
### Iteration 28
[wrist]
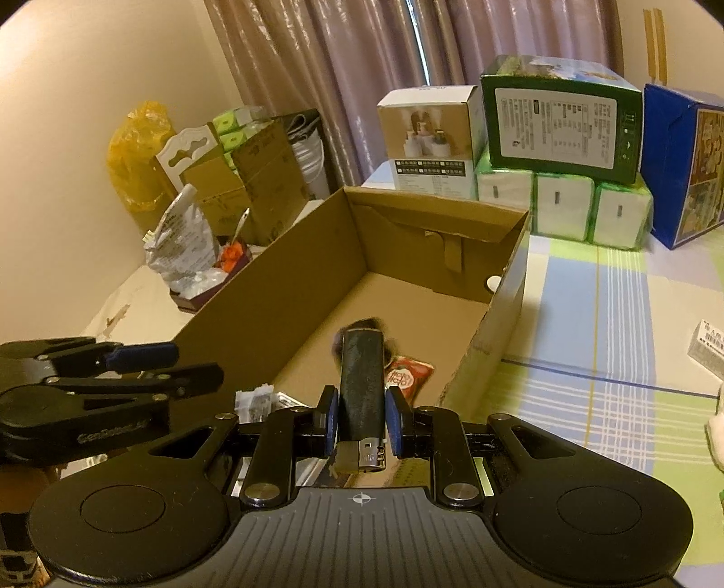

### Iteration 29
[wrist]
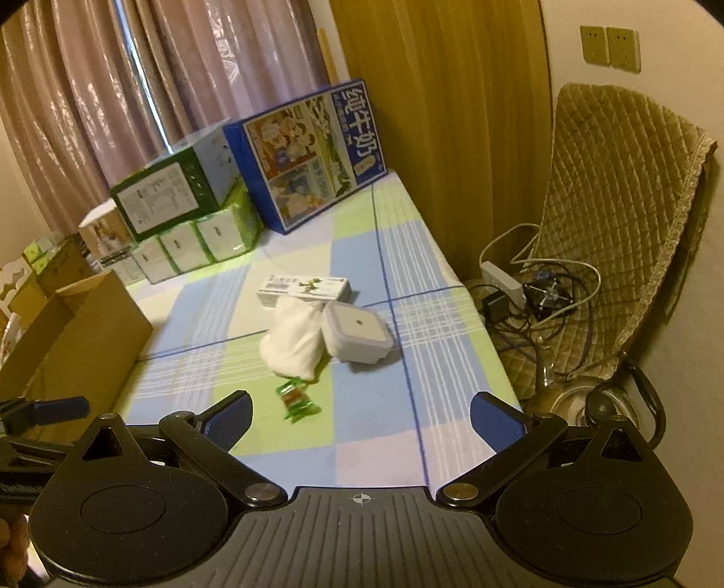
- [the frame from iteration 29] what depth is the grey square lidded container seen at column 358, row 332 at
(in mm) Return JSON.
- {"result_mm": 326}

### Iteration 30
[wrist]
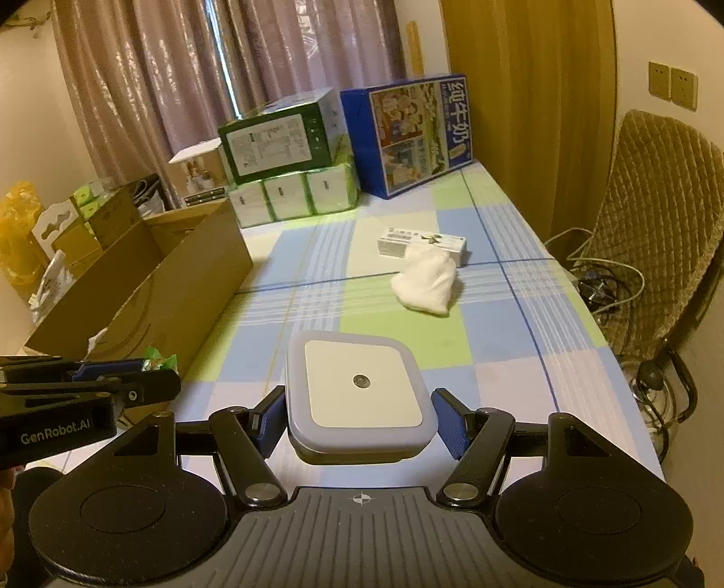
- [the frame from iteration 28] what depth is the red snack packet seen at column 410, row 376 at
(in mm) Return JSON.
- {"result_mm": 314}
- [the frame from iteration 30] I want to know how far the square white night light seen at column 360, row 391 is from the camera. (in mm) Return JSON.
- {"result_mm": 117}
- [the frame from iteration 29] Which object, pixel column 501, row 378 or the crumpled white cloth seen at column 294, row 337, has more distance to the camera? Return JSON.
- {"result": "crumpled white cloth seen at column 294, row 337"}
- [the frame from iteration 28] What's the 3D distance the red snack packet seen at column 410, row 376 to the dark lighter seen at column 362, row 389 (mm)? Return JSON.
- {"result_mm": 176}
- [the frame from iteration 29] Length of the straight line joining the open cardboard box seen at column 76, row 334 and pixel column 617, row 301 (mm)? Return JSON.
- {"result_mm": 935}
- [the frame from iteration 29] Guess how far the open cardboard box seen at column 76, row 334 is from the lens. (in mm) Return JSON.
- {"result_mm": 334}
